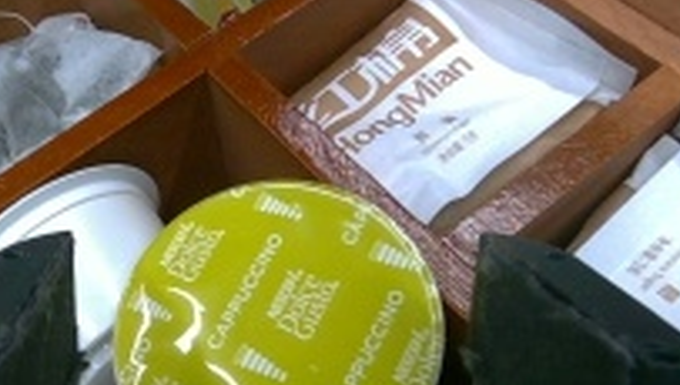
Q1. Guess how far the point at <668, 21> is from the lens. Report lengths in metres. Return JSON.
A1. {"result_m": 0.154}

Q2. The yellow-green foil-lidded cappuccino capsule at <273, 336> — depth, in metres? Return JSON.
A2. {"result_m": 0.115}

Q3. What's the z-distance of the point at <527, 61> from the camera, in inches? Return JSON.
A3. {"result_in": 6.4}

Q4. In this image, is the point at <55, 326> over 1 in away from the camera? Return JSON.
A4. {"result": true}

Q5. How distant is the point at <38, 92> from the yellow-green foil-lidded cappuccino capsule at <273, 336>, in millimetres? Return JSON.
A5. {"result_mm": 76}

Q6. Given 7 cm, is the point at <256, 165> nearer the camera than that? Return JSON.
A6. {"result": false}

